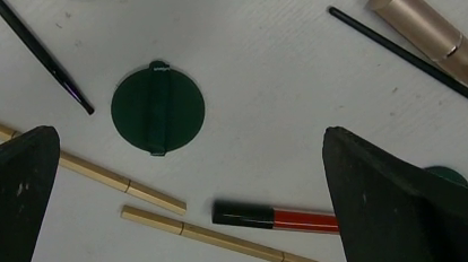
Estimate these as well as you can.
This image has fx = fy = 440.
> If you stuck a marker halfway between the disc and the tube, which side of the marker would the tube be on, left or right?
right
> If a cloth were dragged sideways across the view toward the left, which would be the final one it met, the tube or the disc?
the disc
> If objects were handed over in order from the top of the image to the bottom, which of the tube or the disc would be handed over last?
the disc
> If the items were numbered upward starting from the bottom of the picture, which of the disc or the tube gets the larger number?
the tube
